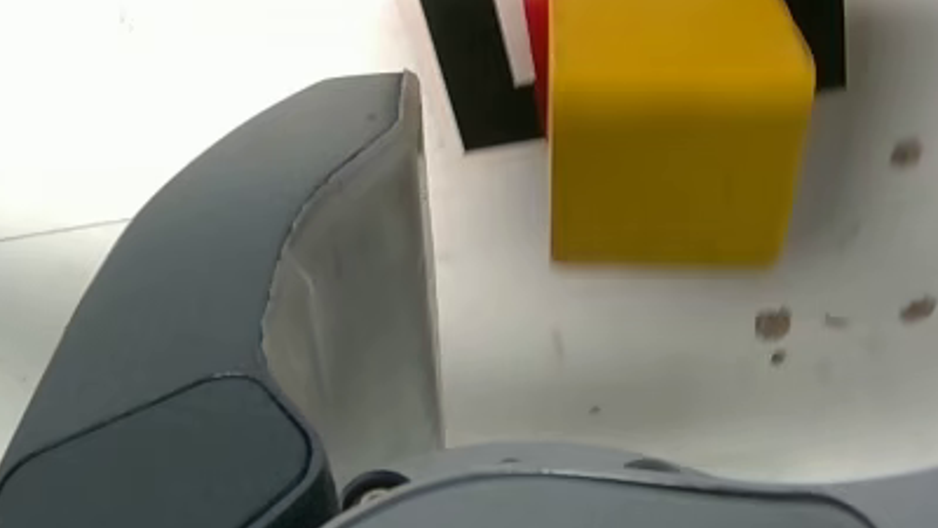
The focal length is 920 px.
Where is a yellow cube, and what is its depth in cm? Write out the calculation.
Pixel: (681, 102)
Edges: (549, 118), (807, 118)
Apparent size = 807 - 549 = 258 px
True size ≈ 4.0 cm
Distance = focal length * true size / apparent size = 920 * 4.0 / 258 = 14.3 cm
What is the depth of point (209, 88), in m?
0.247
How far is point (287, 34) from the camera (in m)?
0.235
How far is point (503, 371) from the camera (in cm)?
29.6
